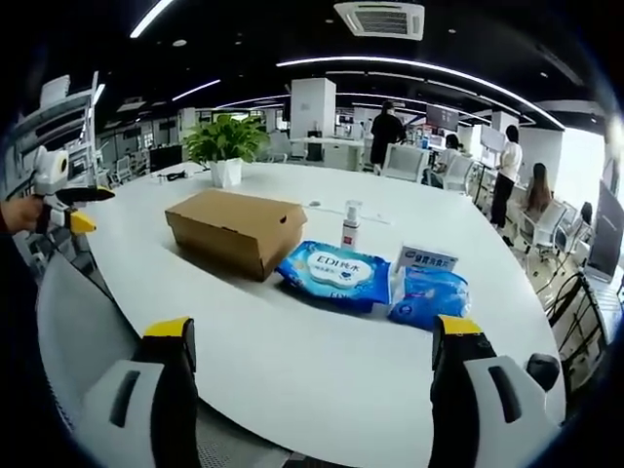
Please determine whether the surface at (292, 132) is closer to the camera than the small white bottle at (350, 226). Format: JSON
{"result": false}
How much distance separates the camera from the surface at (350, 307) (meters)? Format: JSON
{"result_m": 0.303}
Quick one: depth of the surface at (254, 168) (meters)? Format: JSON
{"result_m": 1.218}
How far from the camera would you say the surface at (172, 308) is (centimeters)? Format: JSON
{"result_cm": 27.5}
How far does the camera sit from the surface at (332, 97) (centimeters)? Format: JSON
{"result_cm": 514.1}
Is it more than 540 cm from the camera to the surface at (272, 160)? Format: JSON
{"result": false}
